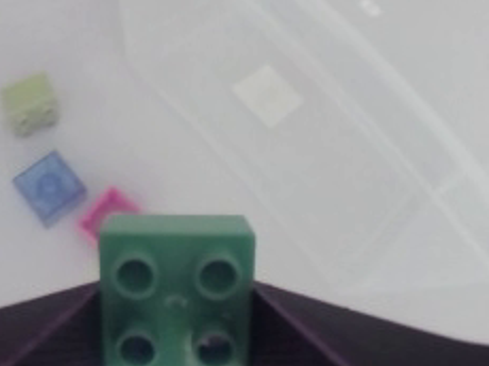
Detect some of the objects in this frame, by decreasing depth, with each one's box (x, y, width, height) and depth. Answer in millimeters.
olive green toy block: [0, 72, 60, 64], 277 mm
pink toy block: [79, 187, 61, 56], 274 mm
blue toy block: [13, 151, 74, 77], 270 mm

